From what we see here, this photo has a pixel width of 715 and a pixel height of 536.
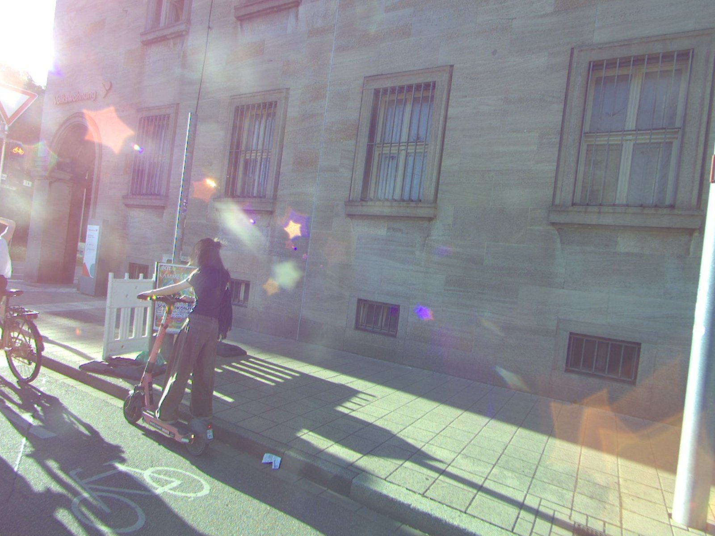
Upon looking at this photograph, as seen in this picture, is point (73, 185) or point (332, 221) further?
point (73, 185)

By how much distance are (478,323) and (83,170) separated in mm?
13744

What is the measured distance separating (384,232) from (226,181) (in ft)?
12.8

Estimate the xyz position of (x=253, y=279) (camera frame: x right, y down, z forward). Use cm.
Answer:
(-215, 23, 897)

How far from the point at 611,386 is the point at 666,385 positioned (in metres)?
0.58

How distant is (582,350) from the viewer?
623 cm

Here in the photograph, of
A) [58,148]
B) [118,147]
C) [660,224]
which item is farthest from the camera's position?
[58,148]

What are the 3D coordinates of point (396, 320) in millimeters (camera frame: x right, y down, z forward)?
(663, 887, 7673)

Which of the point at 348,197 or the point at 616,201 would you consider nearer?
the point at 616,201

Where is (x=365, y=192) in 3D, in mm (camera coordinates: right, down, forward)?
(136, -1303, 7997)

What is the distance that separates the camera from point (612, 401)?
5852 mm

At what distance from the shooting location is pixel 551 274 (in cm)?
634

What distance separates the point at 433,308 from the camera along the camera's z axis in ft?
23.3

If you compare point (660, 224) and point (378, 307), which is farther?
point (378, 307)

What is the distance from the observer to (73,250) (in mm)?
14179

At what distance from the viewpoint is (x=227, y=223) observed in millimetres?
9447

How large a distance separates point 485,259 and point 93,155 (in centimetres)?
1369

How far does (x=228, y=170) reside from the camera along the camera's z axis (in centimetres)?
943

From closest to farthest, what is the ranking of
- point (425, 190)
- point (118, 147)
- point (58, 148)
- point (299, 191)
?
1. point (425, 190)
2. point (299, 191)
3. point (118, 147)
4. point (58, 148)

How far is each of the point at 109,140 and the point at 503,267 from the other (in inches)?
427

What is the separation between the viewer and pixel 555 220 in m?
6.29

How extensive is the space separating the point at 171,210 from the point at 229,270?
24.2 feet

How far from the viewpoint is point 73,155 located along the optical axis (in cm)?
1367
